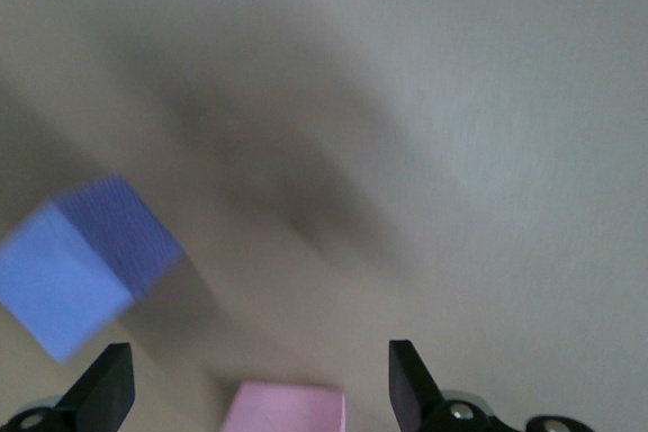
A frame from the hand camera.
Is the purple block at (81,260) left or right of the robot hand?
left

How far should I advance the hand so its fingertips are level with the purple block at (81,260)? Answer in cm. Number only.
3.8

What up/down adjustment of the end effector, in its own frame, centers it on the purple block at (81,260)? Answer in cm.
2.3 up

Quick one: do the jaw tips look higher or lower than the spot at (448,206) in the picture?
Lower

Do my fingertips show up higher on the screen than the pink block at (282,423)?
Yes

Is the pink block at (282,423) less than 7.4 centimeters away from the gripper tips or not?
No

